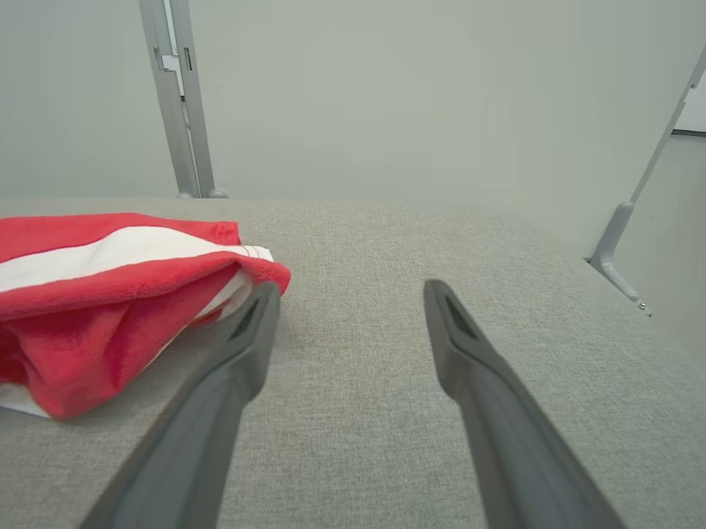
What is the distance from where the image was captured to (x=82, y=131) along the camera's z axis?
64.6cm

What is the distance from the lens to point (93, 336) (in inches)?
6.72

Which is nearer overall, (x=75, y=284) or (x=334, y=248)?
(x=75, y=284)

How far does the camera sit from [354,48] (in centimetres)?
63.8

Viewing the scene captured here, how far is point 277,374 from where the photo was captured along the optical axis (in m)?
0.22

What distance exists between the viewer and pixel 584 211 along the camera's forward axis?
881 mm

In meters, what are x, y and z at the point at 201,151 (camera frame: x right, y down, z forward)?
(-0.304, -0.226, 0.708)

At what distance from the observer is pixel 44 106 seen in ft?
2.01

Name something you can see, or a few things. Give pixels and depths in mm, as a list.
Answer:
- garment [44,294]: 160 mm

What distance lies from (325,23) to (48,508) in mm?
704

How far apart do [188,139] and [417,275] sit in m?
0.59

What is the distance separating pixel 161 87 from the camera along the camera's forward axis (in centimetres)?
62.7

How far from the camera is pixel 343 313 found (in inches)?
10.52

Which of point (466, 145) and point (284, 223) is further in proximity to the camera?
point (466, 145)

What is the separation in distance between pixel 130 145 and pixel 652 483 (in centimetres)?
83.5

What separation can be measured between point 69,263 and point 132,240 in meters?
0.03

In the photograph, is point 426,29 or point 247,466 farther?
point 426,29

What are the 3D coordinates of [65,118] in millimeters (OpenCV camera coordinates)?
(-531, -271, 628)
